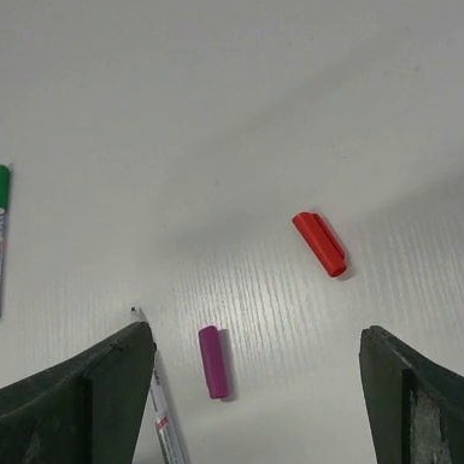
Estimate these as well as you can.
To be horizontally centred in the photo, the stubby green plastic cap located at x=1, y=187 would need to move right.
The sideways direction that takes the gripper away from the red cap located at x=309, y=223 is left.
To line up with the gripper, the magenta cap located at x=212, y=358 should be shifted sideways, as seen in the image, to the right.
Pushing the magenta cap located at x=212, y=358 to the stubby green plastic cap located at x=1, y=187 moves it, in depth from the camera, farther
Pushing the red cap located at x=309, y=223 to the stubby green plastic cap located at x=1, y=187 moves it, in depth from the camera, farther
